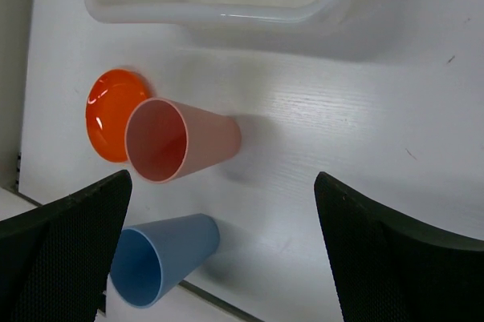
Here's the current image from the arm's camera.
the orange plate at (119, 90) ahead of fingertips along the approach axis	30.7 centimetres
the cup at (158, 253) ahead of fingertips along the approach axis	3.2 centimetres
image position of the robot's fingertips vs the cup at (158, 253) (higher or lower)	higher
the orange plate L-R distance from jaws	18.5 centimetres left
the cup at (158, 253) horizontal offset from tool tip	7.1 centimetres left
